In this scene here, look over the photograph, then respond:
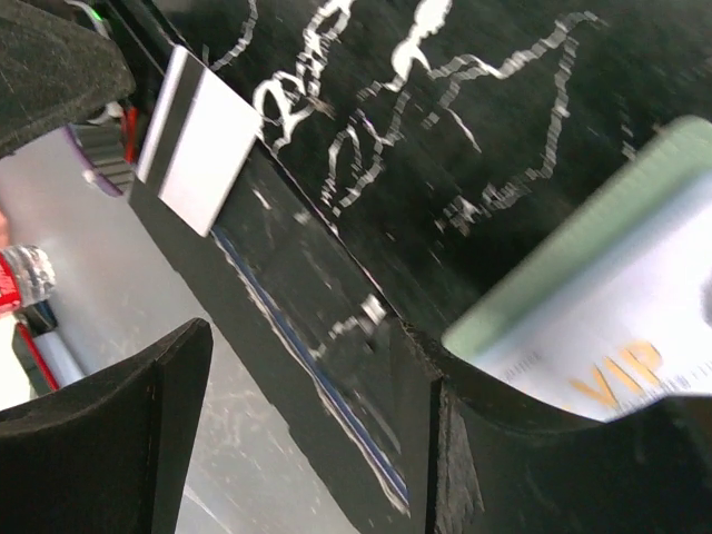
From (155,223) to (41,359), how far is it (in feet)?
1.077

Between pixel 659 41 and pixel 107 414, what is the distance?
0.147m

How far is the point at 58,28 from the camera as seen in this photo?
101mm

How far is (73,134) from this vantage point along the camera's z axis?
0.343m

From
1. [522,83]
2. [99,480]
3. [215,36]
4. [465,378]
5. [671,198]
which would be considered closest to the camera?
[99,480]

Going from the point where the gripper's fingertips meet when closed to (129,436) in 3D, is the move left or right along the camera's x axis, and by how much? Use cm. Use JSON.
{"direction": "left", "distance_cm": 2.1}

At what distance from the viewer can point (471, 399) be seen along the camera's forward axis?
0.268 feet

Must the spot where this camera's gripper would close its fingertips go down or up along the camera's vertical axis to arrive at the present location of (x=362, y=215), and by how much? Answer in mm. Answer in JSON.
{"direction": "up", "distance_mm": 40}

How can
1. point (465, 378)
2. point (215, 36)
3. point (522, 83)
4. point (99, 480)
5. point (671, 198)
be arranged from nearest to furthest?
point (99, 480)
point (465, 378)
point (671, 198)
point (522, 83)
point (215, 36)

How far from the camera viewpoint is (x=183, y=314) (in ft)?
1.060

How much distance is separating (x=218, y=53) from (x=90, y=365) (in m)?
0.413

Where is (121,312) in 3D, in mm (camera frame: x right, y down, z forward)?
(-200, 38, 396)

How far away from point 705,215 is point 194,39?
0.218 meters

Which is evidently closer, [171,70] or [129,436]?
[129,436]

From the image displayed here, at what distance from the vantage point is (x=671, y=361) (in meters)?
0.135

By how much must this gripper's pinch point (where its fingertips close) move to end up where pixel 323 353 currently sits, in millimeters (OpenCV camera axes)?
(1, 24, 95)

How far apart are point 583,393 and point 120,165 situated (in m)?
0.300

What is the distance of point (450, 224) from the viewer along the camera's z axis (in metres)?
0.175

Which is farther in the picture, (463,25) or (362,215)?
(362,215)

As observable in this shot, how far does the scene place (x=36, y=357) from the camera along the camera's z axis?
1.676 ft

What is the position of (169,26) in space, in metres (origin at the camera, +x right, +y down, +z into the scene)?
(-0.095, -0.122, 0.239)

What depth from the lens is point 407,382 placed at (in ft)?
0.390

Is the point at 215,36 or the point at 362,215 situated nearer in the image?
the point at 362,215

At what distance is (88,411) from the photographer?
73 millimetres

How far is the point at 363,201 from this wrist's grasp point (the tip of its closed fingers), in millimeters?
69

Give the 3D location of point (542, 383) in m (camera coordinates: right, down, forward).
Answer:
(0.060, 0.038, 0.160)

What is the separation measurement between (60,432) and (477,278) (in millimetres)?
141
